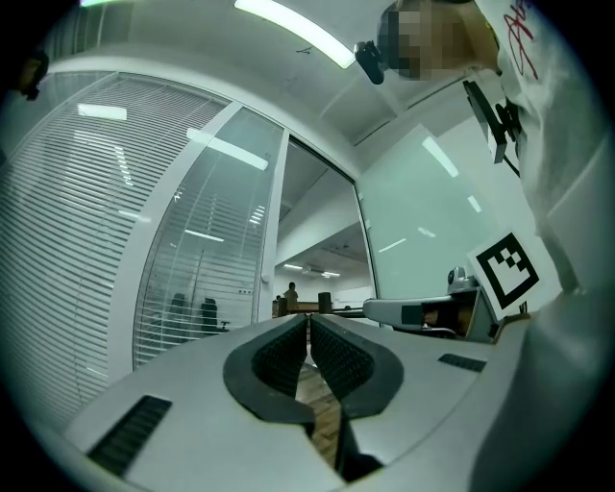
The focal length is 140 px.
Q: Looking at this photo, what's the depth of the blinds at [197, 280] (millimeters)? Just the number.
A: 393
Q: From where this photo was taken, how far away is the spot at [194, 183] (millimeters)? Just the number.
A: 470
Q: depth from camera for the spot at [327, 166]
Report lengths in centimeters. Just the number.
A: 135.9
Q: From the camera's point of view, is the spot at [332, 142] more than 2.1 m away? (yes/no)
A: no
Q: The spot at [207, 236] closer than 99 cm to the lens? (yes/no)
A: yes
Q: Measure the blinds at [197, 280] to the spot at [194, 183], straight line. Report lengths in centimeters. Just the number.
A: 38.3
